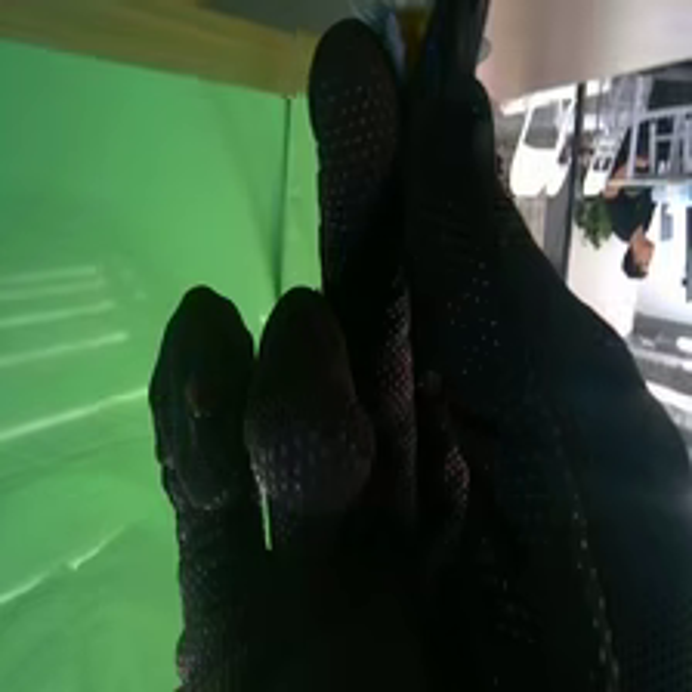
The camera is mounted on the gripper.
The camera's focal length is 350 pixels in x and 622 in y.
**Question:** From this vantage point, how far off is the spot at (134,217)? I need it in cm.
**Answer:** 89 cm

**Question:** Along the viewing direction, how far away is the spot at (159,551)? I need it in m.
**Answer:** 1.05 m

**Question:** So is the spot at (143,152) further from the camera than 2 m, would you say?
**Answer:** no

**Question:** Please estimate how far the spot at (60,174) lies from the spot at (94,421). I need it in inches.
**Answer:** 14 in

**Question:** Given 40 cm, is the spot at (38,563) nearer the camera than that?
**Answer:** no

